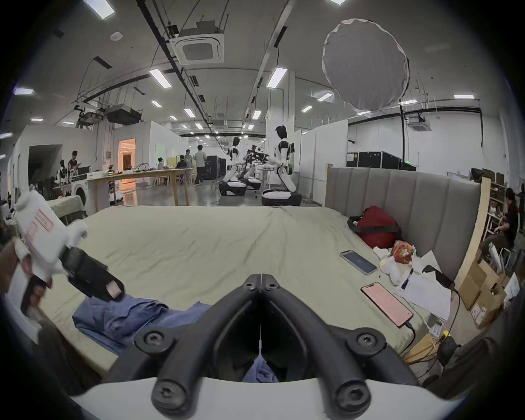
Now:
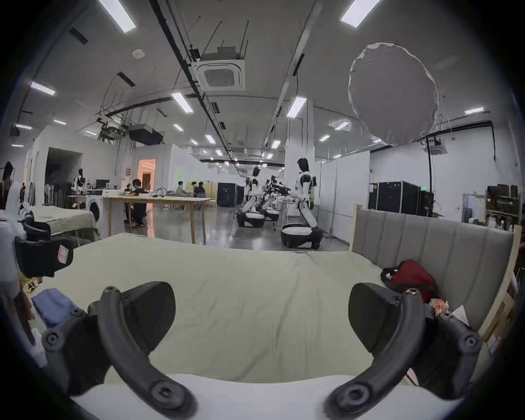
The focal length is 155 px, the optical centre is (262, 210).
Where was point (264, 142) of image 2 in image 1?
[245, 113]
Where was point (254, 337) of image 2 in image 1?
[225, 261]
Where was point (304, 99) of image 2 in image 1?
[285, 70]
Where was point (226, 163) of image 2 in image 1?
[207, 136]
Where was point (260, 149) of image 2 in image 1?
[241, 120]
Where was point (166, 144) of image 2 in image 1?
[144, 122]
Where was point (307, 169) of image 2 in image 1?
[285, 136]
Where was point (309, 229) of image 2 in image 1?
[288, 193]
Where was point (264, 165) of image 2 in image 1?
[245, 136]
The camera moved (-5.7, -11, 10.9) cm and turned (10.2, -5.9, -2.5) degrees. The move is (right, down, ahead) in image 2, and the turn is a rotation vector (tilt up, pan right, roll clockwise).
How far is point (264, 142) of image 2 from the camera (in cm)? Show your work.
Match in image 1: (245, 113)
Lens distortion: too large to triangulate
Depth ≈ 761.6 cm
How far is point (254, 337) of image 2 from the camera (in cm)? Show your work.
Match in image 1: (225, 261)
Lens distortion: too large to triangulate
Depth ≈ 33.1 cm
